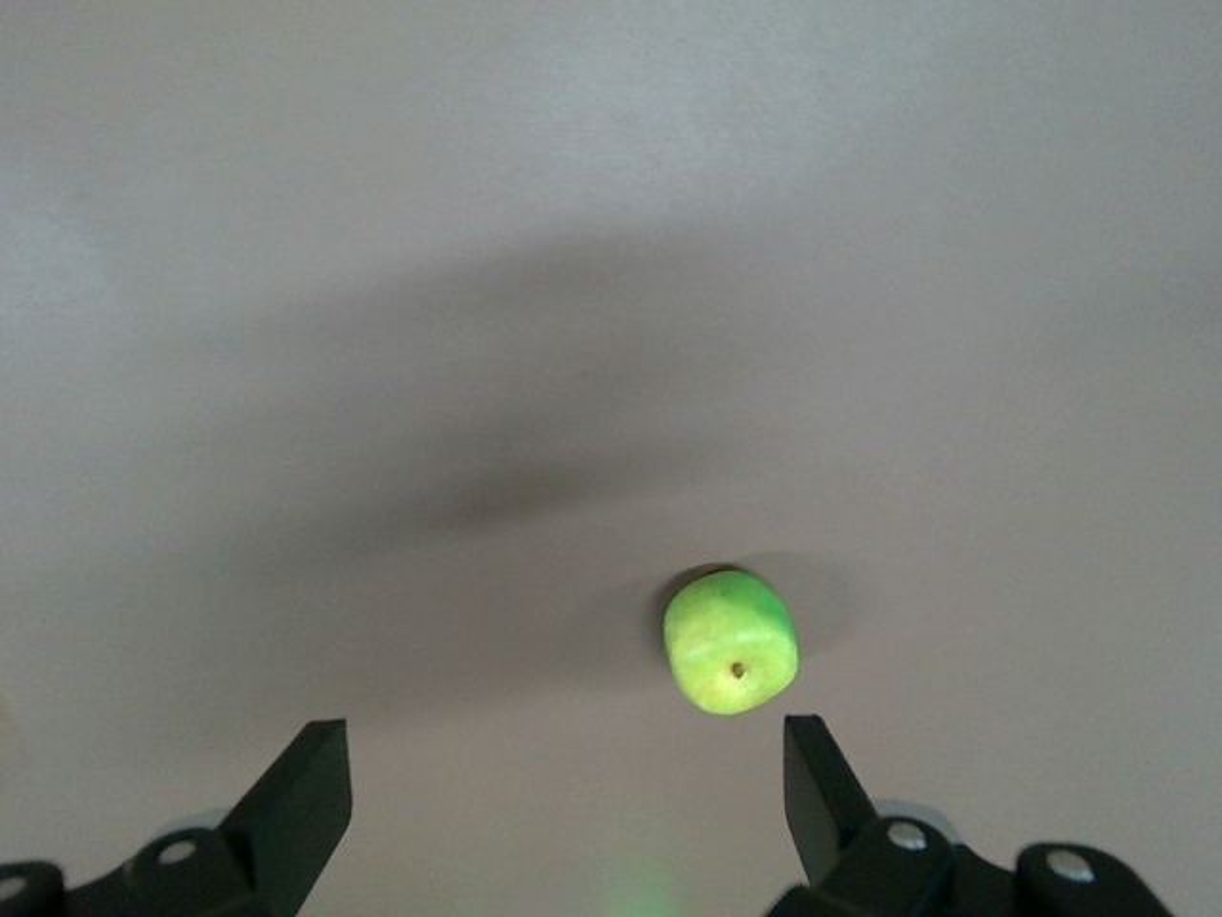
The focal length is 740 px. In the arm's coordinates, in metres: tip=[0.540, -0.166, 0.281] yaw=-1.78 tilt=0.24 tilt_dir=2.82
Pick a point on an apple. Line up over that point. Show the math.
Apple: pixel (730, 640)
Spot straight below the gripper: (603, 394)
Error right in the image ≈ 0.071 m
Error up in the image ≈ -0.127 m
Image right, in the arm's axes = (cos(yaw), sin(yaw)) = (cos(-1.78), sin(-1.78)) = (-0.208, -0.978)
Image up, in the arm's axes = (-sin(yaw), cos(yaw)) = (0.978, -0.208)
Move = error right × image right + error up × image up = 0.071 × (-0.208, -0.978) + (-0.127) × (0.978, -0.208) = (-0.139, -0.043) m
Goal = tip + move = (0.540, -0.166) + (-0.139, -0.043) = (0.401, -0.209) m
Length of the move = √((-0.139)² + (-0.043)²) = 0.145 m
Lined up to begin with (within 0.02 m)? 0.145 ≥ 0.02, so no
